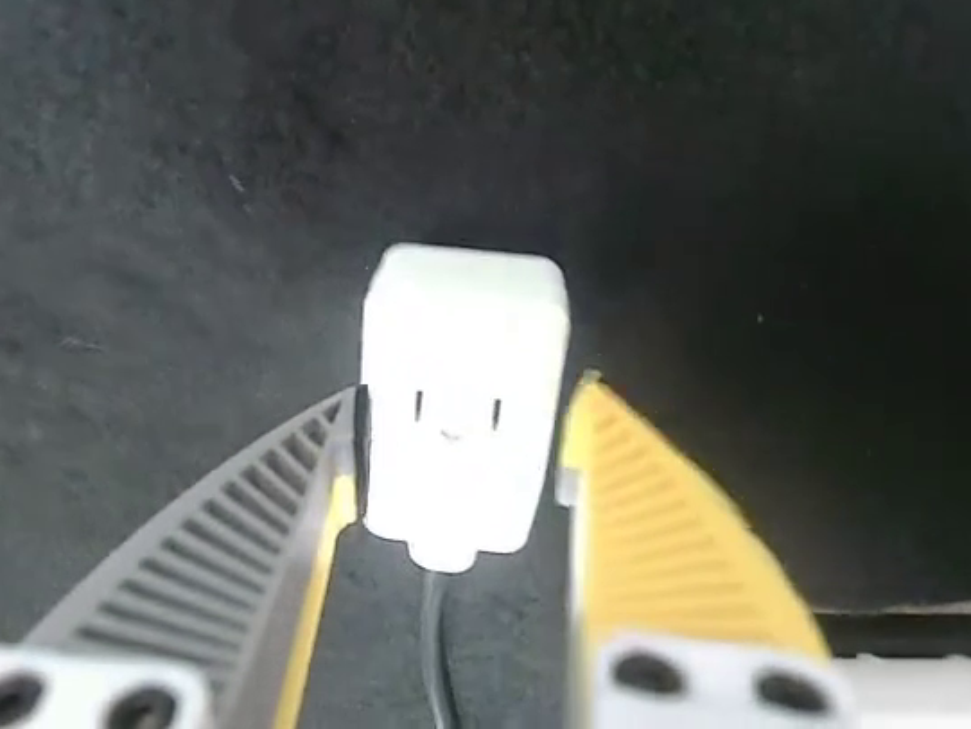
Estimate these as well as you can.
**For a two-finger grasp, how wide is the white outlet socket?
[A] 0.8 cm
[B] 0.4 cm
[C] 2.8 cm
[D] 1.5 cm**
C

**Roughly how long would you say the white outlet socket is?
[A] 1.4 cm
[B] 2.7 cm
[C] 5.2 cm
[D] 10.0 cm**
C

